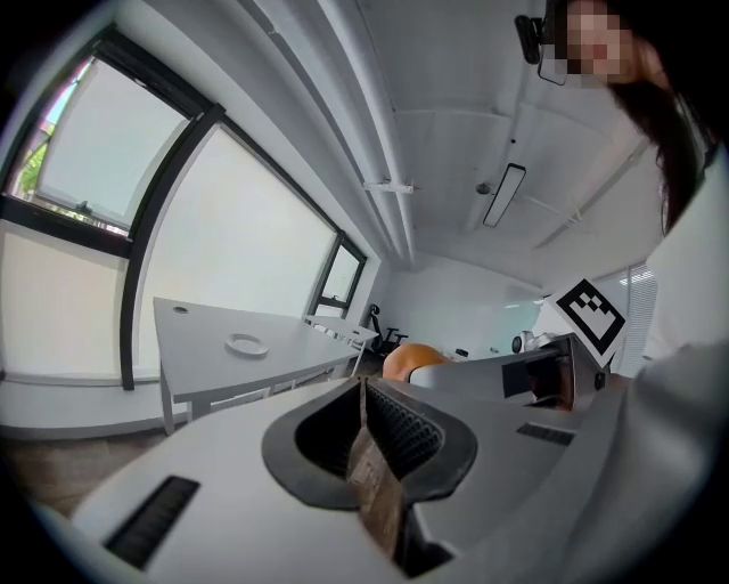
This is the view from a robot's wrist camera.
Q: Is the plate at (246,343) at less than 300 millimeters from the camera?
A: No.
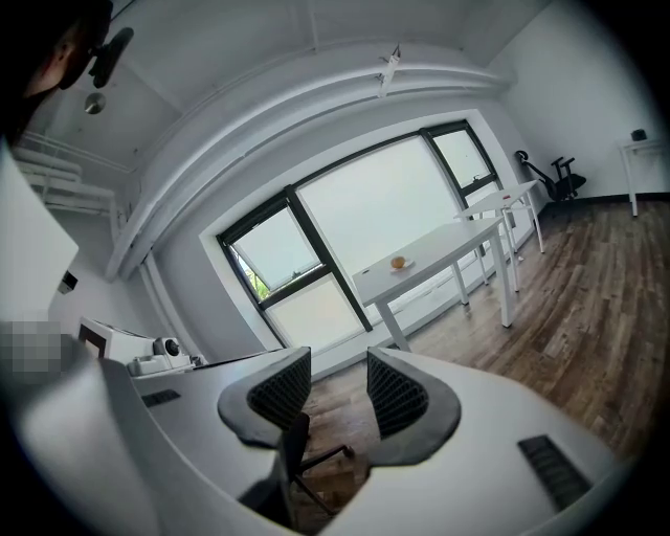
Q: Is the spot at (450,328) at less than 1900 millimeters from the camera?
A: Yes.
